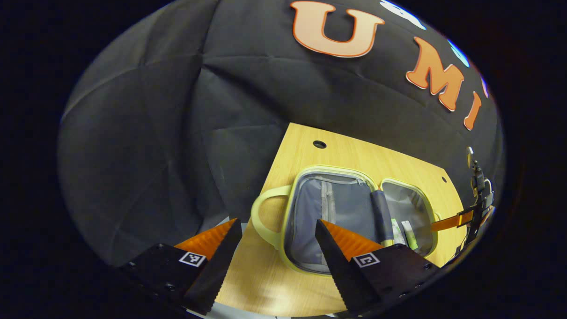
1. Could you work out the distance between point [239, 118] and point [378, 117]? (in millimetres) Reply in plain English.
The vector from point [239, 118] to point [378, 117] has a length of 617 mm.
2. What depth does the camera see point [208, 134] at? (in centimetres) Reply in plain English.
The distance from the camera to point [208, 134] is 66.6 cm.
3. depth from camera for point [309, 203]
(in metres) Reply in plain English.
The estimated depth of point [309, 203] from the camera is 0.318 m.
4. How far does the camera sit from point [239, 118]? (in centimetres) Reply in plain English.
Along the camera's viewing axis, point [239, 118] is 65.2 cm out.
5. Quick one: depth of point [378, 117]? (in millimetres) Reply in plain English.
The range from the camera to point [378, 117] is 515 mm.
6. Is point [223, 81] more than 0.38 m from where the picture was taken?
Yes
